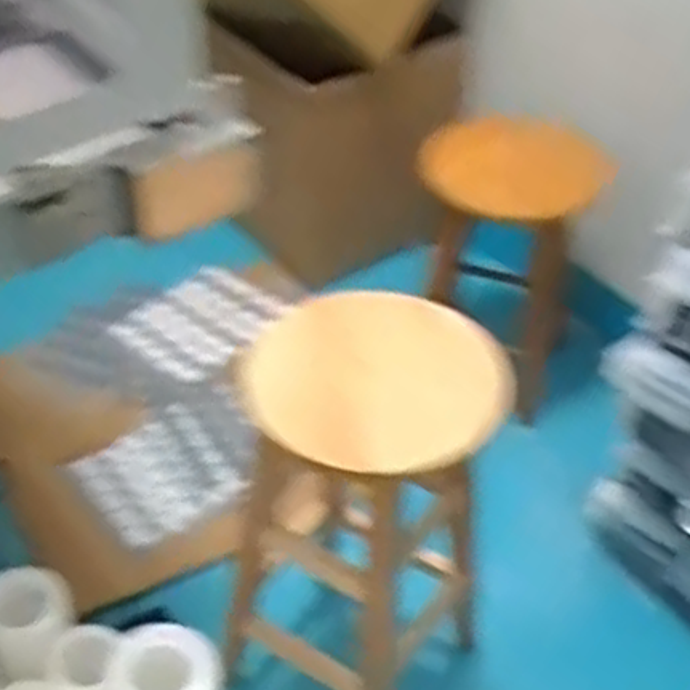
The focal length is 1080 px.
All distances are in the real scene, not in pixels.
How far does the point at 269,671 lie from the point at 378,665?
0.351 m

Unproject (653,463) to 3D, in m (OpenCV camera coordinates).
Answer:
(0.438, 0.173, 1.586)

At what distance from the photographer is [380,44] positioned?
73.89 inches

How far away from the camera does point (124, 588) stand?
1.713 m

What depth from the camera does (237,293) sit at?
2.191 meters

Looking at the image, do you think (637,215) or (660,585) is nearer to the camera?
(660,585)

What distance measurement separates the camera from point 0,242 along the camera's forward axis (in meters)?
1.130

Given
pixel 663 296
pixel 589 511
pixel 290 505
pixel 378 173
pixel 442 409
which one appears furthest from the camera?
pixel 378 173

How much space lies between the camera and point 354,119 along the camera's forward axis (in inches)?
78.92

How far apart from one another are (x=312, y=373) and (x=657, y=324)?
0.514 meters

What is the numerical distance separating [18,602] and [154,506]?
20.88 inches

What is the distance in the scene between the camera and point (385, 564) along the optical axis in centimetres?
128.0

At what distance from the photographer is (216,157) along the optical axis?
4.100ft

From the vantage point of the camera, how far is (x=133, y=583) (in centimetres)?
172.7

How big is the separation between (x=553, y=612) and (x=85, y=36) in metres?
1.104

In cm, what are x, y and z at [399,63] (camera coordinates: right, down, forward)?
(8.8, -48.2, 195.2)

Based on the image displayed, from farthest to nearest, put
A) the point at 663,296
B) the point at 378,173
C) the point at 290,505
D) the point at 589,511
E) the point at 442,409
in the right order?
the point at 378,173 > the point at 589,511 > the point at 290,505 > the point at 663,296 > the point at 442,409

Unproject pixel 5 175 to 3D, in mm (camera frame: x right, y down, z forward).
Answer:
(-344, -172, 1084)

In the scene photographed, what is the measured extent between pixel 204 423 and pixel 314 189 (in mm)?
510

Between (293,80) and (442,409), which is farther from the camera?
(293,80)

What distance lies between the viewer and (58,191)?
3.734 ft

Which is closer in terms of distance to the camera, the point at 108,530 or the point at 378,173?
the point at 108,530

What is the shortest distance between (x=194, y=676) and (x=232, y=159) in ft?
1.998
